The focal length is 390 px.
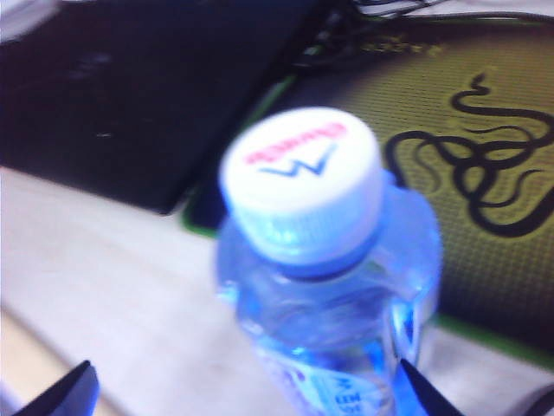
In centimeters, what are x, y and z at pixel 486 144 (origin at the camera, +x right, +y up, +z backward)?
(11.4, 3.5, -22.0)

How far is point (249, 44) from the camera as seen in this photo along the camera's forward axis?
31.2 centimetres

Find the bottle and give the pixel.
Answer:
(337, 303)

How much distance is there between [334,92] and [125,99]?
0.518ft

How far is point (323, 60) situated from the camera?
310mm

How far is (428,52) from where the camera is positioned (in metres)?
0.29

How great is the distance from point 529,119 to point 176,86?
236 mm

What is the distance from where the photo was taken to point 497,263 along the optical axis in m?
0.18

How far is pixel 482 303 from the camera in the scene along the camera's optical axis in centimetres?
16.7

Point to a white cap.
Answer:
(301,178)

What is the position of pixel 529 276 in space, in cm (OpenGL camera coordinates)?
(10.5, -3.0, -16.9)

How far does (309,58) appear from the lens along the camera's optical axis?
1.023ft

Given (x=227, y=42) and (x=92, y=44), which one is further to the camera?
(x=92, y=44)

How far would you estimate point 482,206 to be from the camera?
0.20 meters

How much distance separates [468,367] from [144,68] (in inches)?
12.19

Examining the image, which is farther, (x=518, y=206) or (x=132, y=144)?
(x=132, y=144)

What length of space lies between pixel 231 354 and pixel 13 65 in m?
0.38

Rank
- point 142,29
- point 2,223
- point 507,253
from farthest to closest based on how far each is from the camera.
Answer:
point 142,29 → point 2,223 → point 507,253

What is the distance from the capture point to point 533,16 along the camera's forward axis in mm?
287
